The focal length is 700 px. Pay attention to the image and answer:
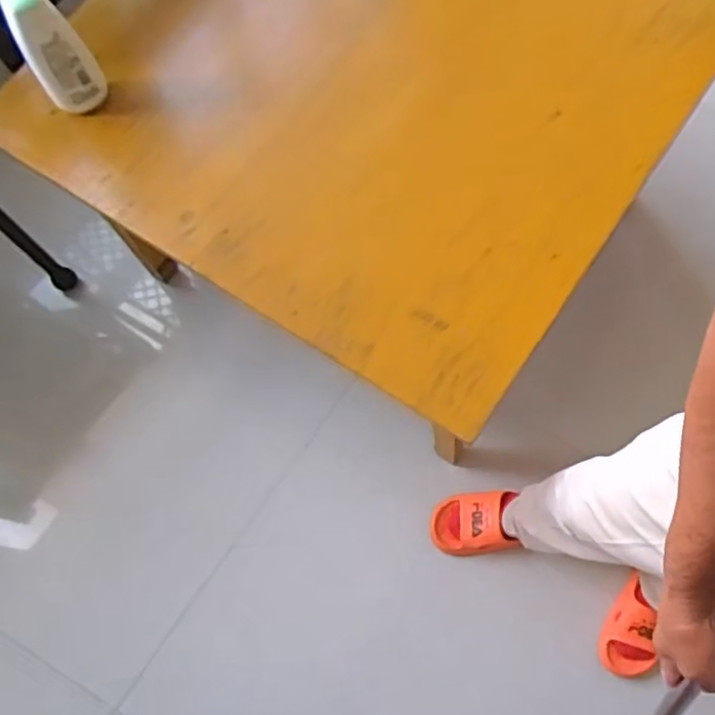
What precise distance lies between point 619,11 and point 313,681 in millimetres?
1155

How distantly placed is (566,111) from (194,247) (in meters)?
0.54

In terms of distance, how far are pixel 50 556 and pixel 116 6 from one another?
865mm

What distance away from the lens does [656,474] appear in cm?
57.2

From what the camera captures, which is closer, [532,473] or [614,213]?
[614,213]

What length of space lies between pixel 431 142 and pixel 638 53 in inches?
13.51

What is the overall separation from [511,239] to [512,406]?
14.77 inches

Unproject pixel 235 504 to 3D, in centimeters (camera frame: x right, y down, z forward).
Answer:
(-21.7, 27.6, 132.4)

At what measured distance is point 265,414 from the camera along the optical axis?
1396 mm

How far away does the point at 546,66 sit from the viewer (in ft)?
3.40

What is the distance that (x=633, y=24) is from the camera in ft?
3.48

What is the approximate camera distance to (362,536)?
1287 mm

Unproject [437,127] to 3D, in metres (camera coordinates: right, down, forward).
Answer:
(0.118, -0.305, 1.019)

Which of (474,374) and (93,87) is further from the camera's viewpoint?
(93,87)

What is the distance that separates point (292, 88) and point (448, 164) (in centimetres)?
23.4

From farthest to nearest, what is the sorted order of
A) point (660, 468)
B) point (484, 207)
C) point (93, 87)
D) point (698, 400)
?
point (93, 87)
point (484, 207)
point (660, 468)
point (698, 400)

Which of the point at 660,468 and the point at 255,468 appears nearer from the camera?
the point at 660,468

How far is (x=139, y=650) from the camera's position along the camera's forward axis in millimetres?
1214

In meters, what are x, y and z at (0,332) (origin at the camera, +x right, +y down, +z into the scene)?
(-0.777, -0.034, 1.787)

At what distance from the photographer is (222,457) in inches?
53.86

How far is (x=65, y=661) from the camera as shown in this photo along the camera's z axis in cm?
120.6

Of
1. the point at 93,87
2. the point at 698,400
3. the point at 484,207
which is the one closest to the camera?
the point at 698,400

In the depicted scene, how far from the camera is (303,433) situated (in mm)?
1374
